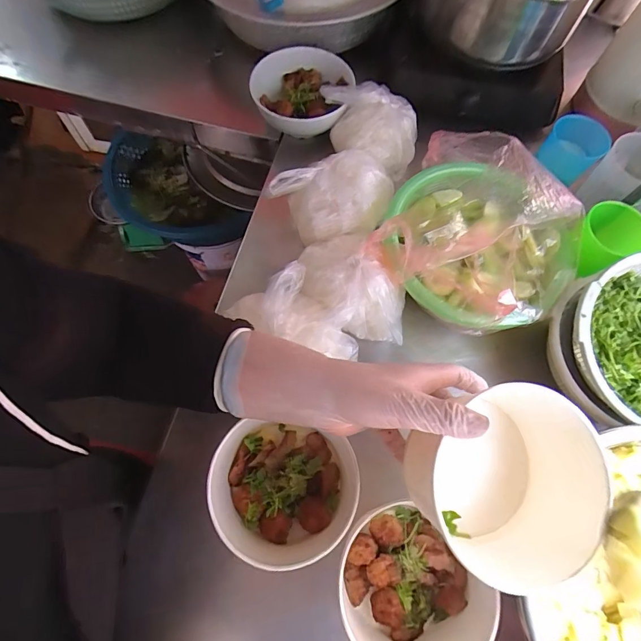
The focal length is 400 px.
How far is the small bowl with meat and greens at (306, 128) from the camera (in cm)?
58.4
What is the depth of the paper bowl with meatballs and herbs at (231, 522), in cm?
40.1
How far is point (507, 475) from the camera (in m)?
0.279
